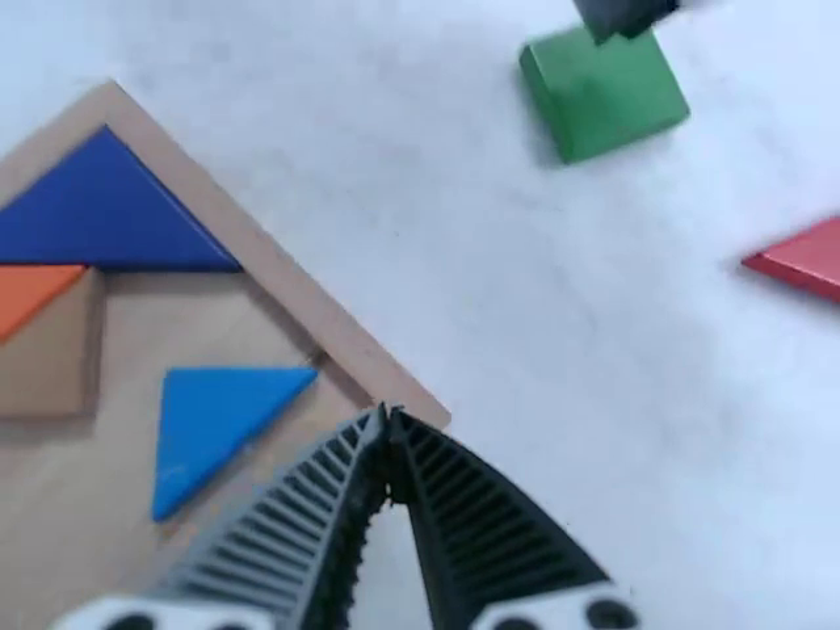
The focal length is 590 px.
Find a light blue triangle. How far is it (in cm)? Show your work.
Pixel: (215, 414)
Edges: (167, 371), (238, 449)
Size in the image = √((238 − 167)² + (449 − 371)²) = 105 px
True size ≈ 2.4 cm
Depth = focal length × true size ÷ size in the image = 590 × 2.4 ÷ 105 = 13.5 cm
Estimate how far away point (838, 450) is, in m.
0.15
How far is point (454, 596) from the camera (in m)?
0.08
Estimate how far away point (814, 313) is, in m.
0.16
